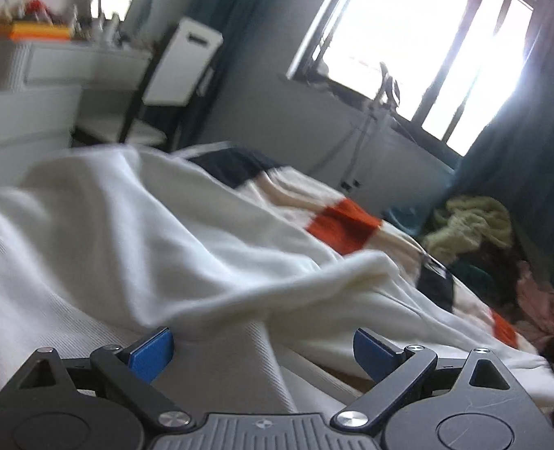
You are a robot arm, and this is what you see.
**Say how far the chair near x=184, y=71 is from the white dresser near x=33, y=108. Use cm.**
61.9cm.

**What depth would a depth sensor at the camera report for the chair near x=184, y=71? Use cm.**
110.3cm.

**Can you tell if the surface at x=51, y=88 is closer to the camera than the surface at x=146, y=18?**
Yes.

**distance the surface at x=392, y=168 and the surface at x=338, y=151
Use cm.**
33.0cm.

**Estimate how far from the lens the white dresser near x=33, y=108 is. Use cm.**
69.5cm.

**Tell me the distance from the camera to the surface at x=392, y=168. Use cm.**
155.0cm.

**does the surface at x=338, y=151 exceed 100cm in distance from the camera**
Yes.

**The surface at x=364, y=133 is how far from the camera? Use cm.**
141.7cm.

